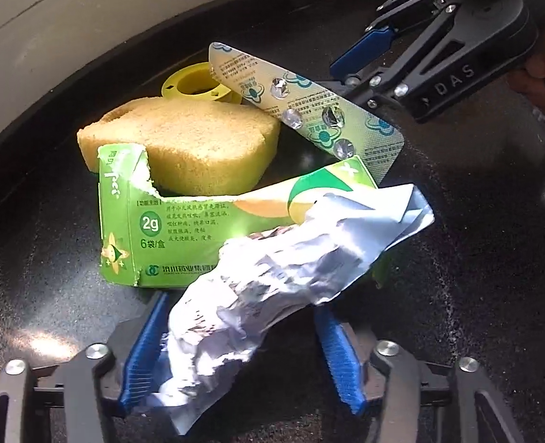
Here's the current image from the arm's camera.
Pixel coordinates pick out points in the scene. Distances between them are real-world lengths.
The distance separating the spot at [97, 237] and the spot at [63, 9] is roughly 0.177 m.
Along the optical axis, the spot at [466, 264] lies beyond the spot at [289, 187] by 0.030 m.
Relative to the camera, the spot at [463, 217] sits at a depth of 0.149 m.
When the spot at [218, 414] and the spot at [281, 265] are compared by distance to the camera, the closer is the spot at [281, 265].
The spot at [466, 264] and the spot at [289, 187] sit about 0.111 m from each other.
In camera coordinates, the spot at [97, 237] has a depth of 0.147 m.
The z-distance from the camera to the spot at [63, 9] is 0.132 m.
